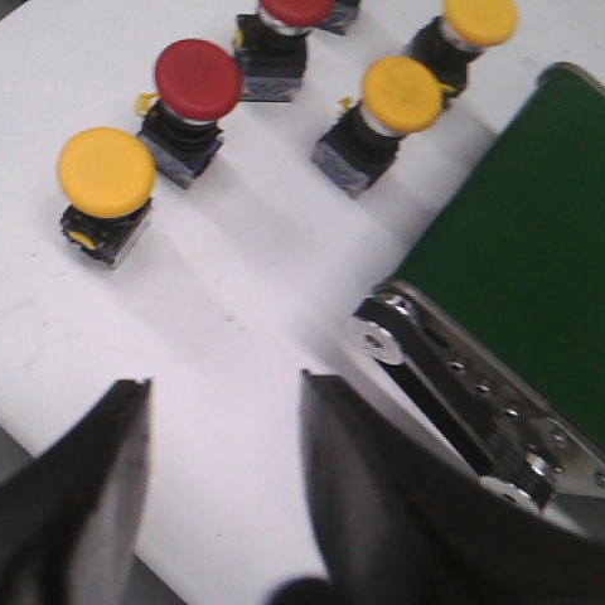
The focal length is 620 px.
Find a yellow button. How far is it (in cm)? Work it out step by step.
Pixel: (107, 173)
Endpoints: (62, 183), (153, 161)
Size in the image = sqrt((153 - 62)^2 + (183 - 161)^2) = 94 px
True size: about 3.7 cm
Distance from the camera = focal length * true size / size in the image = 620 * 3.7 / 94 = 24.4 cm
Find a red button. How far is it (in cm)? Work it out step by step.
Pixel: (197, 78)
Endpoints: (155, 80), (241, 80)
Size in the image = 241 - 155 = 86 px
True size: about 3.7 cm
Distance from the camera = focal length * true size / size in the image = 620 * 3.7 / 86 = 26.7 cm
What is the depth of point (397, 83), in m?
0.281
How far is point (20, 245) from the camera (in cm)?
30.4
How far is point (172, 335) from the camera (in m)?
0.305
